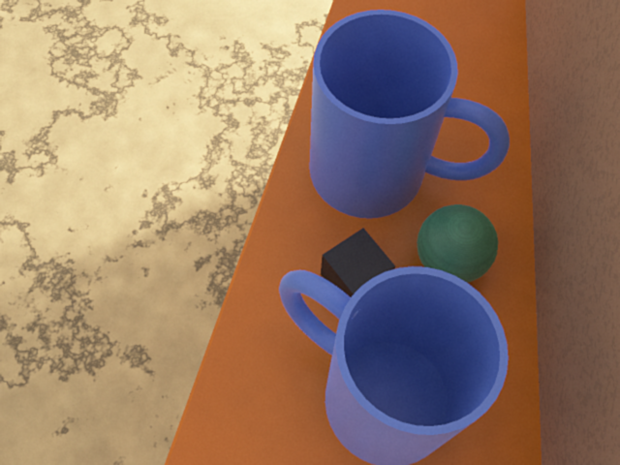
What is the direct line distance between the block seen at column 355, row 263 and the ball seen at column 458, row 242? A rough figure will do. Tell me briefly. Somewhere around 5 centimetres.
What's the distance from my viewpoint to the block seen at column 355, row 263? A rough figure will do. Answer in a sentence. The block seen at column 355, row 263 sits about 34 centimetres away.
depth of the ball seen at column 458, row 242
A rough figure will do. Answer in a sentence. It's about 34 centimetres away.
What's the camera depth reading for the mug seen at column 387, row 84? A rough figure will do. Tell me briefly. Maybe 38 centimetres.
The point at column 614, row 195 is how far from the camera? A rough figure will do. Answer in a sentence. The camera is 28 centimetres from the point at column 614, row 195.
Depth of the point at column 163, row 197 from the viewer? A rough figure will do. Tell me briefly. Roughly 135 centimetres from the viewpoint.
